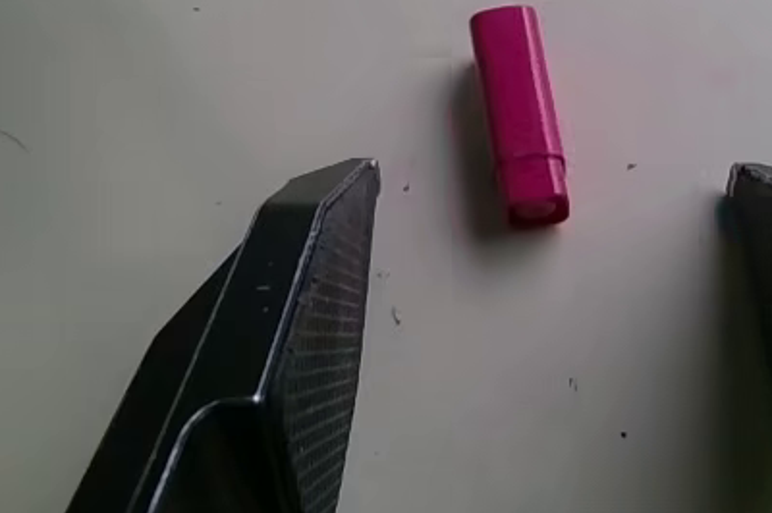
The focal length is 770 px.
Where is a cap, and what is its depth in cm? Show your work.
Location: (518, 112)
Opposite edges: (500, 6), (541, 224)
Size in pixels = sqrt((541 - 500)**2 + (224 - 6)**2) = 222 px
True size ~ 3.1 cm
Distance from the camera = focal length * true size / size in pixels = 770 * 3.1 / 222 = 10.8 cm
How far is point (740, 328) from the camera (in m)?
0.095
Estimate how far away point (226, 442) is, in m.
0.060
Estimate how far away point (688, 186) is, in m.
0.105
